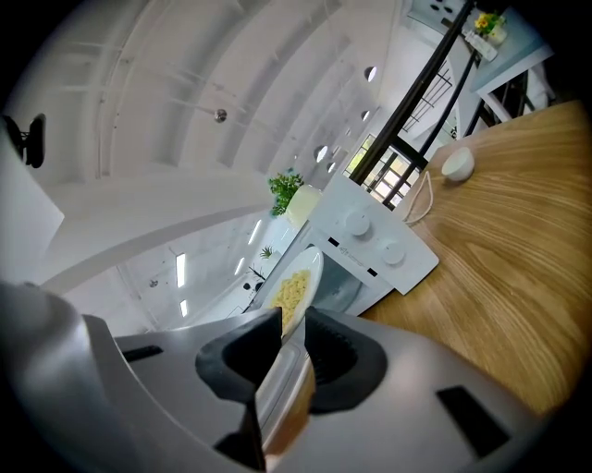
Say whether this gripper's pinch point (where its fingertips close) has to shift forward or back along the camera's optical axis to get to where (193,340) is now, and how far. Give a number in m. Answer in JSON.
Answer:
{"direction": "back", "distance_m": 0.058}

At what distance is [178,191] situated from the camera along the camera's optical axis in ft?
4.863

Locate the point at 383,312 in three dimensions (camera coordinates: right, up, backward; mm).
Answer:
(190, -157, -253)

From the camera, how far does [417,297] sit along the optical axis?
0.636 ft

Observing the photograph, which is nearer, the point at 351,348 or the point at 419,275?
the point at 351,348

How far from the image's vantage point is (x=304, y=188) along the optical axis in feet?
1.130

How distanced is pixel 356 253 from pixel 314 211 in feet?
0.319

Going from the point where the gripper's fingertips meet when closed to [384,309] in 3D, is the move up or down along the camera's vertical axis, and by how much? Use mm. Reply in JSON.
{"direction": "down", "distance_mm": 98}

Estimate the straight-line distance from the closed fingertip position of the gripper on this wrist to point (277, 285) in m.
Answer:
0.077

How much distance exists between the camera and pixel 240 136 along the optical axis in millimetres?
2514

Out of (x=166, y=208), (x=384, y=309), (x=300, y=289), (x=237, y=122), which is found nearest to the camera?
(x=300, y=289)

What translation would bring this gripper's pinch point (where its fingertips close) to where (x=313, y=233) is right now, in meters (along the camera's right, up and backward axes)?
(0.041, 0.065, -0.157)

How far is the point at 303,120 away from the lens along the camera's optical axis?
3.466 metres

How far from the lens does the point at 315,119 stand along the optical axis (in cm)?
368.3

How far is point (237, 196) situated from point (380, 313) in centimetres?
250.1

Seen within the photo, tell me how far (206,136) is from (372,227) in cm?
308.2

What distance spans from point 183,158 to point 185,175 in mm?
377

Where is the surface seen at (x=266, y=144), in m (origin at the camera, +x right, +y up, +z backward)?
(-0.742, 2.497, -3.219)

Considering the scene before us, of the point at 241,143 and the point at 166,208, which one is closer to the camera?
the point at 166,208

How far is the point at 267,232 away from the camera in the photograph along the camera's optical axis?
5.531 metres

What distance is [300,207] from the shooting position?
0.349 meters

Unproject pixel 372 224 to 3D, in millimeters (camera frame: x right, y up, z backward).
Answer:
(115, 22, -193)

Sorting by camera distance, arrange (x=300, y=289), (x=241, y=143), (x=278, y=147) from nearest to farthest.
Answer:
(x=300, y=289)
(x=241, y=143)
(x=278, y=147)

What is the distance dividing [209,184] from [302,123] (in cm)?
339.3

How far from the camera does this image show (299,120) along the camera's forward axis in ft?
11.061

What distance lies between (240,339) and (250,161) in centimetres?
385.9

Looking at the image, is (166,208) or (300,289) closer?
(300,289)
